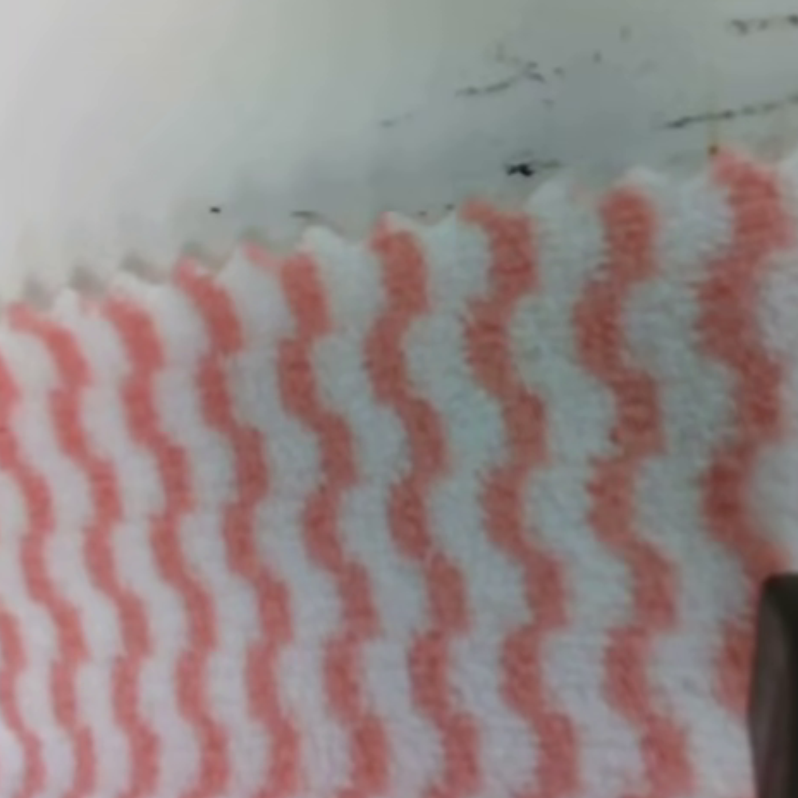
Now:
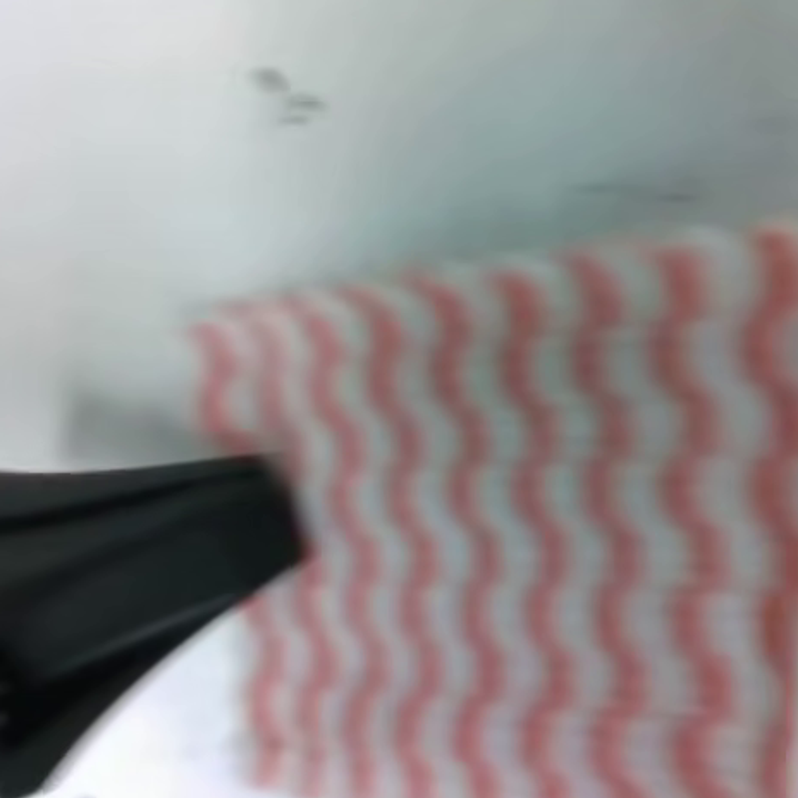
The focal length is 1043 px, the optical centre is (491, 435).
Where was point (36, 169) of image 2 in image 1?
out of view
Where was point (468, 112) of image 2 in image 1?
[34, 99]
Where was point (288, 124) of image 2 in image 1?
out of view
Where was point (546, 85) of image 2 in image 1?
[113, 58]
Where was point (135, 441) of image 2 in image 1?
out of view
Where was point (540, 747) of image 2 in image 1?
out of view
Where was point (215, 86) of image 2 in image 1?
out of view
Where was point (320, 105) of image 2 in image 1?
out of view
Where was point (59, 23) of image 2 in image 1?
out of view
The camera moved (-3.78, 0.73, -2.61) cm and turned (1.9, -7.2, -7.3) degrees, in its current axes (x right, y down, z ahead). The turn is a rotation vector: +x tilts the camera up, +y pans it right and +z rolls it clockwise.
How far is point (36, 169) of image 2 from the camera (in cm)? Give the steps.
Same point in image 1: out of view, so can't triangulate
Estimated depth ~ 26.1 cm
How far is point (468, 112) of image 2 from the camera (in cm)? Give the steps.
Same point in image 1: (34, 99)
Lens distortion: small
With the camera's turn undone = (34, 99) rotated by (-1.9, 7.2, 7.3) degrees = (227, 106)
Disparity in x = 227 - 468 = -241 px
Pixels from centre = 227 - 491 = -264 px
Depth = (focal length * move right - pixels from centre * move ahead) / disparity = (1043 * (-3.78) - (-264) * (-2.61)) / (-241) = (-3942.54 - 689.04) / (-241) = -4631.58 / (-241) = 19.2 cm
